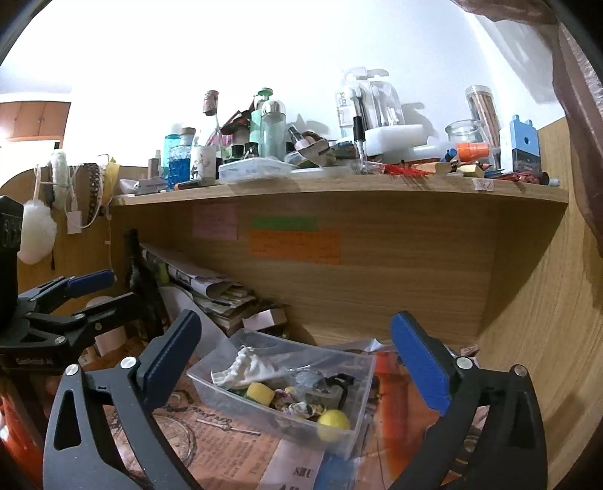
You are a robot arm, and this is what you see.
Q: How far away does the surface at (146, 135) sit from the point where this was shot, in metres? Number only.
A: 0.630
Q: I want to know how far the yellow ball at (333, 420) is from the camera. (in metres) Number only.
A: 0.240
Q: Say whether the surface at (139, 100) sits closer to the lens than the surface at (423, 420) does.
A: no
Q: Tell me if the surface at (337, 180) is farther away than the surface at (227, 316).
A: no
Q: Between the surface at (262, 51) and the surface at (172, 101), which is at greater depth?
A: surface at (172, 101)
Q: What distance separates the yellow ball at (333, 420) from the surface at (423, 420), in metres? Number only.
A: 0.159
